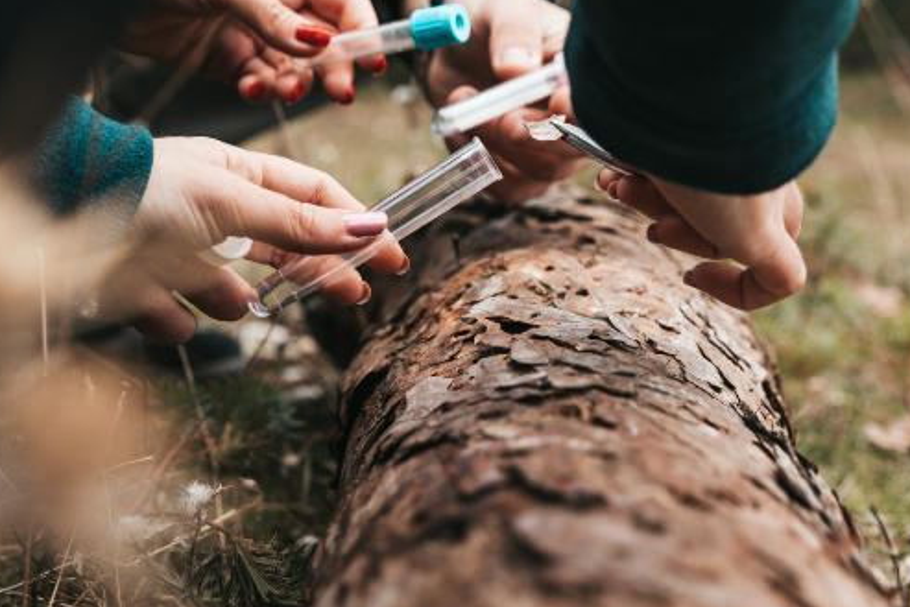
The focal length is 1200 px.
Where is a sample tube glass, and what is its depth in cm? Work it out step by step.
Pixel: (399, 226)
Edge pixels: (251, 310), (491, 157)
Span in pixels = √((491 − 251)² + (310 − 157)²) = 285 px
Real span ≈ 11.9 cm
Distance = focal length × real span ÷ span in pixels = 1200 × 11.9 ÷ 285 = 50.1 cm
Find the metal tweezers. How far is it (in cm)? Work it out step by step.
Pixel: (582, 144)
Edge pixels: (530, 122), (645, 178)
Span in pixels = √((645 − 530)² + (178 − 122)²) = 128 px
Real span ≈ 5.1 cm
Distance = focal length × real span ÷ span in pixels = 1200 × 5.1 ÷ 128 = 47.8 cm
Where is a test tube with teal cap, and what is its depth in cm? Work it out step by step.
Pixel: (397, 35)
Edge pixels: (294, 61), (467, 19)
Span in pixels = √((467 − 294)² + (61 − 19)²) = 178 px
Real span ≈ 7.8 cm
Distance = focal length × real span ÷ span in pixels = 1200 × 7.8 ÷ 178 = 52.6 cm
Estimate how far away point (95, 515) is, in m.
0.41
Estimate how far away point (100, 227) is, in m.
0.44
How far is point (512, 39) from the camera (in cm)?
53.9
